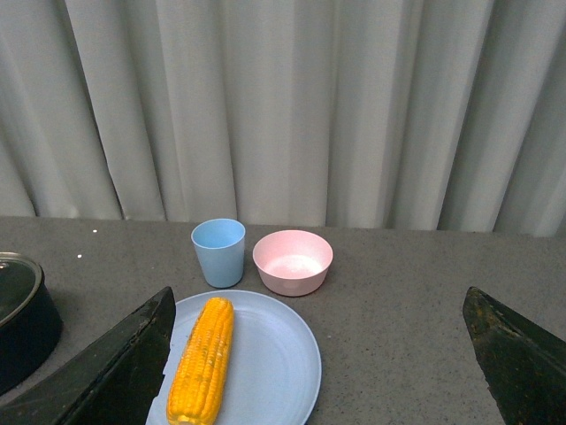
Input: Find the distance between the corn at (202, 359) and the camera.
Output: 14.2 inches
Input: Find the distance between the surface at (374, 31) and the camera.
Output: 20.0 inches
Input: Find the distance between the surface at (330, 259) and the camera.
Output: 20.4 inches
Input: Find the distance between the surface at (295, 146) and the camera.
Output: 23.3 inches
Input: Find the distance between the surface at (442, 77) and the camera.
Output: 21.5 inches
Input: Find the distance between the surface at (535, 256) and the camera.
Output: 23.3 inches
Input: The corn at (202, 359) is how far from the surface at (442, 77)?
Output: 20.7 inches
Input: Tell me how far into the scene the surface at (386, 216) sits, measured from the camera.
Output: 27.5 inches
